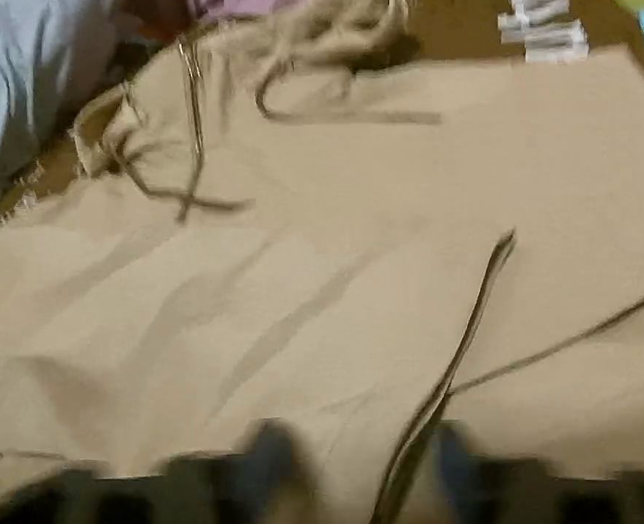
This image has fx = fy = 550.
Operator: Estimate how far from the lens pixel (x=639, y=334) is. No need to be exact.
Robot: Roughly 16 centimetres.
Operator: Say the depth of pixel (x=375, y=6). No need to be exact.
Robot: Its depth is about 45 centimetres.
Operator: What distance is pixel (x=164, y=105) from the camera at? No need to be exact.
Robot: The camera is 44 centimetres from pixel (x=164, y=105).
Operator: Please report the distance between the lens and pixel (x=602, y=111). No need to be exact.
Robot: 26 centimetres from the camera.
